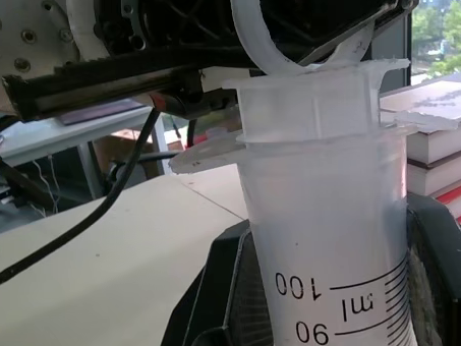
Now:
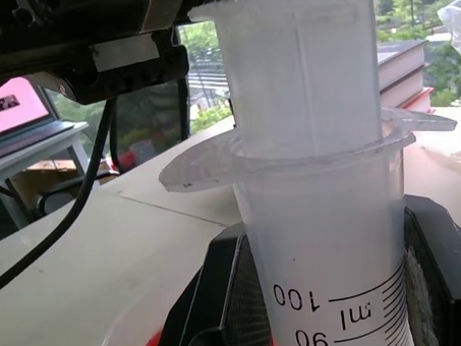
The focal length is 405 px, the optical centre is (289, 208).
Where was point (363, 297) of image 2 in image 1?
moved
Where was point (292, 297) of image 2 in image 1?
moved
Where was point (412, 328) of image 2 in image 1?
on the gripper
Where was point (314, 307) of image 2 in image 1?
moved
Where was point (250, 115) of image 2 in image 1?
moved
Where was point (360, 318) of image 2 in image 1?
moved
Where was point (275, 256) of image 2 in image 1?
moved
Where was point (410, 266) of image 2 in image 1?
on the gripper
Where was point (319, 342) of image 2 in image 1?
moved
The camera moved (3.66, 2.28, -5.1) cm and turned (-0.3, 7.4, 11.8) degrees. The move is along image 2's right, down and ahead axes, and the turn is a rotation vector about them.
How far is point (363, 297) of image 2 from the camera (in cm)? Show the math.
Same point in image 1: it moved, so can't triangulate
Depth by eye: about 8.0 cm
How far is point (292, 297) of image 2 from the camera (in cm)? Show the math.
Same point in image 1: it moved, so can't triangulate
Depth by eye: about 8.1 cm
